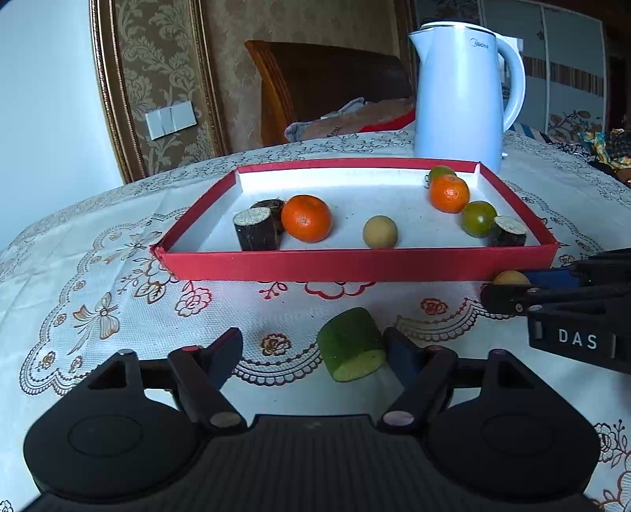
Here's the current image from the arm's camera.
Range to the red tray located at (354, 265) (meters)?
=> 0.199
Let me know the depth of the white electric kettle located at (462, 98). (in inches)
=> 13.0
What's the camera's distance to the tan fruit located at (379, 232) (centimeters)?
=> 22.4
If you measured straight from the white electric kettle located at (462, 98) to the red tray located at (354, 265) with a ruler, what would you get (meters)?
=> 0.322
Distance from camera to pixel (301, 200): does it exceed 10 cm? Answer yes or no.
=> Yes.
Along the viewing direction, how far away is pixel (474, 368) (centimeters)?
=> 8.3
